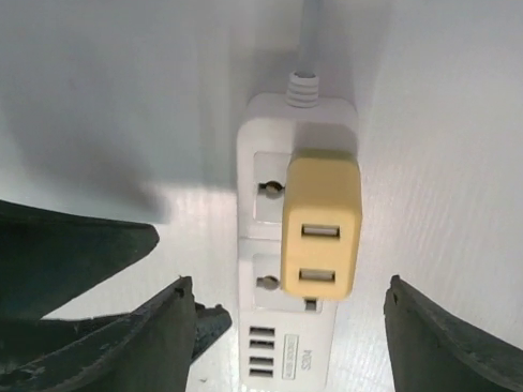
**If y grows downward from the top of the photo, does the yellow plug @ (x=320, y=211) have a smaller y than the white power strip @ (x=286, y=323)?**
yes

**Would a depth camera at this viewpoint give the yellow plug @ (x=320, y=211) a lesser depth reading than the white power strip @ (x=286, y=323)?**
yes

**Would the camera flash's light be stronger by the time it reached the yellow plug @ (x=320, y=211) than at the white power strip @ (x=286, y=323)?**
yes

**If the picture were flipped upside down, would the yellow plug @ (x=320, y=211) be above the white power strip @ (x=286, y=323)?**
no

